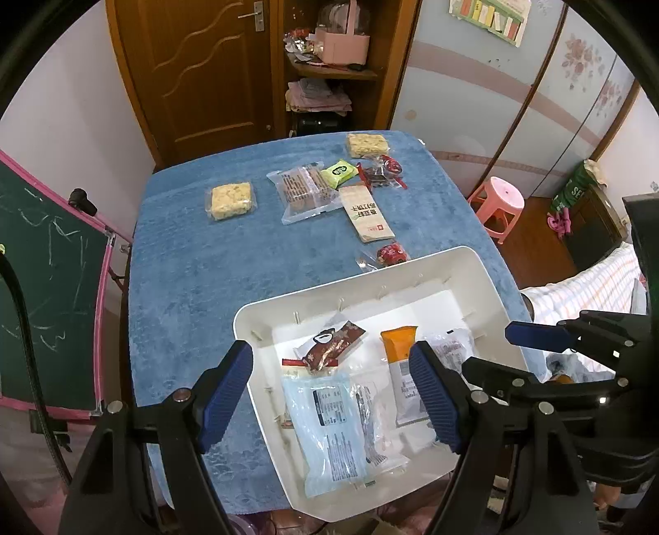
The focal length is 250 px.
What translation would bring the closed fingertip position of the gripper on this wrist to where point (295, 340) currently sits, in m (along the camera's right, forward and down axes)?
(-0.040, 0.187, 0.044)

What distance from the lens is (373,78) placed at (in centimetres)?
70.5

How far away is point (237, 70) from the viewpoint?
952 mm

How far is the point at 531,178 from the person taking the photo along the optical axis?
1.29 meters

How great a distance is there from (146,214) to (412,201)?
20.25 inches

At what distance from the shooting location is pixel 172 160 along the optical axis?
4.385 ft

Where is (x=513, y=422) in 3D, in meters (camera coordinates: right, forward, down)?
(0.063, 0.058, 0.048)

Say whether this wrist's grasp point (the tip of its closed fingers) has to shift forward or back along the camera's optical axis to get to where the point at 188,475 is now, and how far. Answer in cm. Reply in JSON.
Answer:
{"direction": "back", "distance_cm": 8.7}

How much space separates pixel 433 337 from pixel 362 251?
167mm

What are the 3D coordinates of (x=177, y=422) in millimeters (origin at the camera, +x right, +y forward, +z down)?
(-49, 62, 47)

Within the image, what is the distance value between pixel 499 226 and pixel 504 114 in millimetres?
724

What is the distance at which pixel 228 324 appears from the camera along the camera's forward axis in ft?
1.05

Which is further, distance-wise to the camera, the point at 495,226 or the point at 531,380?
the point at 495,226

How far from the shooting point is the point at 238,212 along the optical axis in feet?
1.28

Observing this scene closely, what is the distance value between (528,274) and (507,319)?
1392 millimetres

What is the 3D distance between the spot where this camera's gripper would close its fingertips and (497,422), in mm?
92

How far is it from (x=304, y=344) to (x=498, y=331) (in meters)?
0.26

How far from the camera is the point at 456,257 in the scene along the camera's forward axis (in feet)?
1.02

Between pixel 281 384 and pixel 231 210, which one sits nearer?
pixel 281 384

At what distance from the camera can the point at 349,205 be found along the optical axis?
408 mm

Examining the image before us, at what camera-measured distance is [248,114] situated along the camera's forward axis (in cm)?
124.4

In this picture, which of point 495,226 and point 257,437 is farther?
point 495,226

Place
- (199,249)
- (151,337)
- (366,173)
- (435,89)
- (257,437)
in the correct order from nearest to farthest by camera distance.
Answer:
(257,437)
(151,337)
(199,249)
(366,173)
(435,89)

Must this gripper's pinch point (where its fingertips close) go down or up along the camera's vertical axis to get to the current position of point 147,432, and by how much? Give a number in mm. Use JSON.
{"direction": "down", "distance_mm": 17}

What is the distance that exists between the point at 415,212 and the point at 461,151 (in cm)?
96.2

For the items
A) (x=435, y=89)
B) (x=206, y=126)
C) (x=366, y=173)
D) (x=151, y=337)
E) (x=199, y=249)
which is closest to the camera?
(x=151, y=337)

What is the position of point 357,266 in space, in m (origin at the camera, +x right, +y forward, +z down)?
(0.044, 0.373, -0.019)
